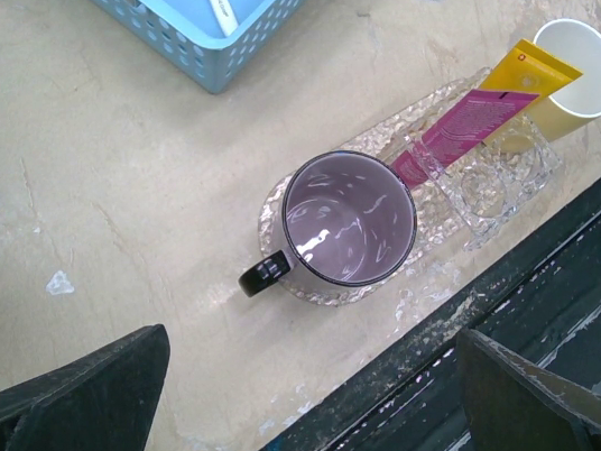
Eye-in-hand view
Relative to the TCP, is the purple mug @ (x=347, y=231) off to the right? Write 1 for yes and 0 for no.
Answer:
1
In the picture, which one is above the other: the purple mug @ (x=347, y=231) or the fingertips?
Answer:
The purple mug @ (x=347, y=231).
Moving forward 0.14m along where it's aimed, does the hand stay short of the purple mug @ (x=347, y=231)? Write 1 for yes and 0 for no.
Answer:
1
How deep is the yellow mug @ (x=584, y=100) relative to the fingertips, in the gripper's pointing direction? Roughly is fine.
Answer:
0.27m.
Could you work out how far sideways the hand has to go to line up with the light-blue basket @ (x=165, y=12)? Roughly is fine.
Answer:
0.10m to the left.
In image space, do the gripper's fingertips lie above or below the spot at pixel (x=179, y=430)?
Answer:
Above.
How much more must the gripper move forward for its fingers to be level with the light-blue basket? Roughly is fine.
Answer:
0.24m.
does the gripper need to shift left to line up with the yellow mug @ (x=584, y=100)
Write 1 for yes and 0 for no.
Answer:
0
